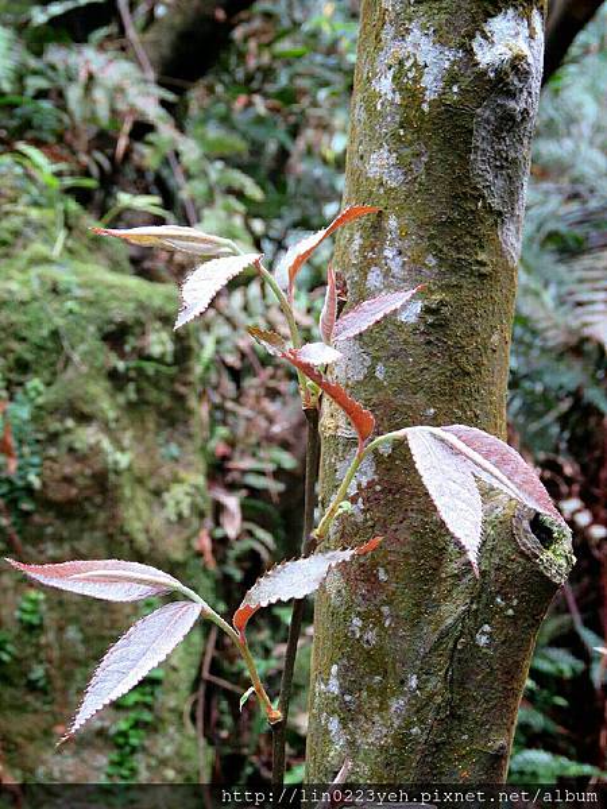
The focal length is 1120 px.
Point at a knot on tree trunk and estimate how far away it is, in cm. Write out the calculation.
Pixel: (544, 542)
Opposite edges: (518, 506), (568, 575)
Apparent size = √((568 − 518)² + (575 − 506)²) = 85 px
Physical size ≈ 3.4 cm
Depth = focal length × physical size ÷ apparent size = 1120 × 3.4 ÷ 85 = 44.8 cm
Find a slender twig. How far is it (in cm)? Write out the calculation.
Pixel: (297, 604)
Opposite edges: (275, 782), (316, 410)
Apparent size = √((316 − 275)² + (782 − 410)²) = 374 px
Physical size ≈ 14.2 cm
Depth = focal length × physical size ÷ apparent size = 1120 × 14.2 ÷ 374 = 42.5 cm
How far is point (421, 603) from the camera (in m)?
0.466
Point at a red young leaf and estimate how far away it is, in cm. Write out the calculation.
Pixel: (103, 579)
Opposite edges: (6, 560), (180, 585)
Apparent size = √((180 − 6)² + (585 − 560)²) = 176 px
Physical size ≈ 6.6 cm
Depth = focal length × physical size ÷ apparent size = 1120 × 6.6 ÷ 176 = 42.0 cm
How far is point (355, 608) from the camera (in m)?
0.475
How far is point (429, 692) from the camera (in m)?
0.460
